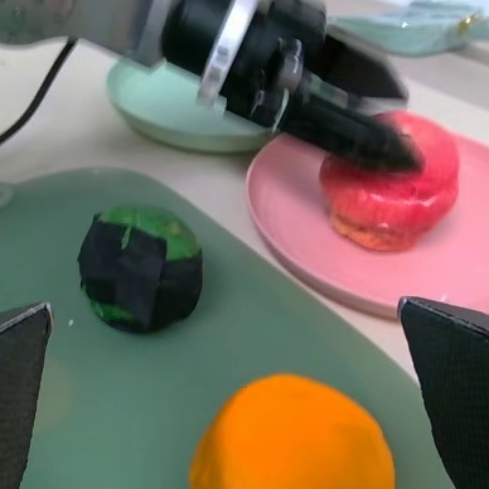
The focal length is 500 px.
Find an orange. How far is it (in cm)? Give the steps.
Location: (291, 475)
Endpoints: (190, 482), (393, 482)
Size in pixels = 393 - 190 = 203 px
Actual size ~ 6.4 cm
Depth = focal length * actual size / size in pixels = 500 * 6.4 / 203 = 15.8 cm
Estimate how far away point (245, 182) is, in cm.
34.9
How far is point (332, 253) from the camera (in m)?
0.295
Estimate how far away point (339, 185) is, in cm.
27.8
